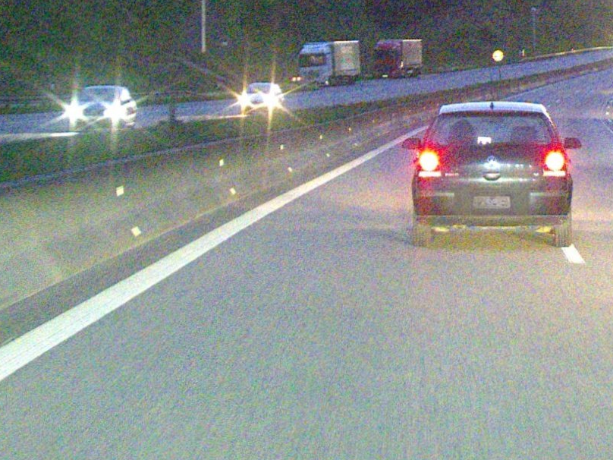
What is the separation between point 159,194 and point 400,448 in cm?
1590

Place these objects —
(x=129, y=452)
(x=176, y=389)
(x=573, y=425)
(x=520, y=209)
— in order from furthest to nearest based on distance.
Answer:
(x=520, y=209), (x=176, y=389), (x=573, y=425), (x=129, y=452)

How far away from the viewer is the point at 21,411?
1232cm

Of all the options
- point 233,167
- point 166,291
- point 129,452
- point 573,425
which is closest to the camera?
point 129,452

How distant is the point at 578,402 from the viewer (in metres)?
12.9

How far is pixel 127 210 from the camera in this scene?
24.5 metres

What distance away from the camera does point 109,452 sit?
36.0 ft

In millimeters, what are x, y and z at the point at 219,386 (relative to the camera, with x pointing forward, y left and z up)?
(13428, 445, -799)

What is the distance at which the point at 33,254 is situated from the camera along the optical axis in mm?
19246

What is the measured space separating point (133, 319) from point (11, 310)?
2.93ft

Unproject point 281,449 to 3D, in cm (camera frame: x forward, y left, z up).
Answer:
(1110, 11, -93)

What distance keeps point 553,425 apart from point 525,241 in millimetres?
14568

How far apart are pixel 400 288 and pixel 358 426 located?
321 inches

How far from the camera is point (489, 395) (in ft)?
43.2

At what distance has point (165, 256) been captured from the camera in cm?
2348

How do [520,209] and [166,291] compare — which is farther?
[520,209]

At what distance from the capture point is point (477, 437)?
1155cm

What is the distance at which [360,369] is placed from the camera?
14.4 m

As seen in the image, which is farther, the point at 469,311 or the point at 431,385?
the point at 469,311

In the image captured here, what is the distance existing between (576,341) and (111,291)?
4690 mm

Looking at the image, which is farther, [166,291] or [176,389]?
[166,291]

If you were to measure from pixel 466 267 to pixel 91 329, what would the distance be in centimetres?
666

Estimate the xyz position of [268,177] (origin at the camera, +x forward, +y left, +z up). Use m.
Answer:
(38.42, 0.57, 0.77)
